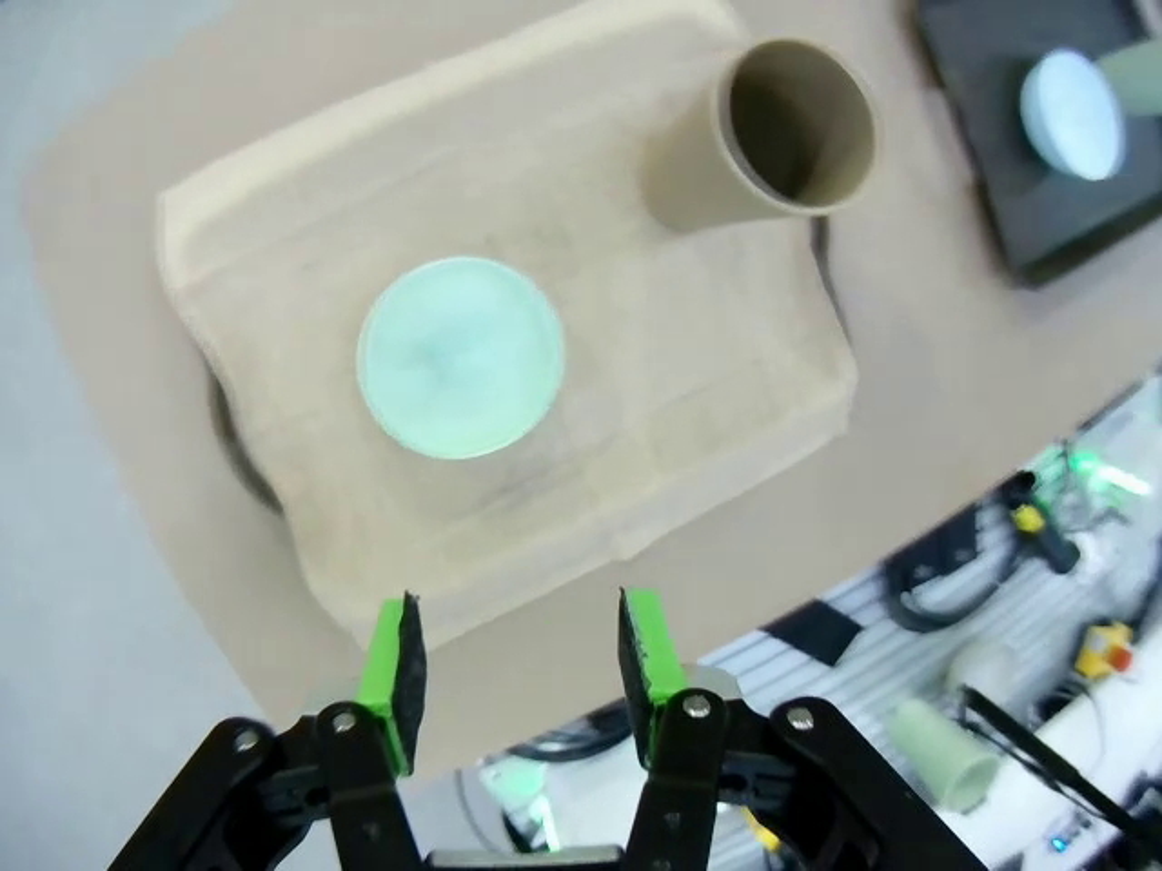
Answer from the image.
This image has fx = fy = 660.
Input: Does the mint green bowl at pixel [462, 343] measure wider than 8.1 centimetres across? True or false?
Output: True
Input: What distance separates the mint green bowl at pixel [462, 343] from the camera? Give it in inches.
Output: 15.0 inches
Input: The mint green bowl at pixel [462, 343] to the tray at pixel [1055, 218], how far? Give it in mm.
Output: 531 millimetres
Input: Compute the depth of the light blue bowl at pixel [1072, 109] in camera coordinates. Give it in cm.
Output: 37.7 centimetres
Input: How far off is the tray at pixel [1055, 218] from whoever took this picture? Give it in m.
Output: 0.455 metres
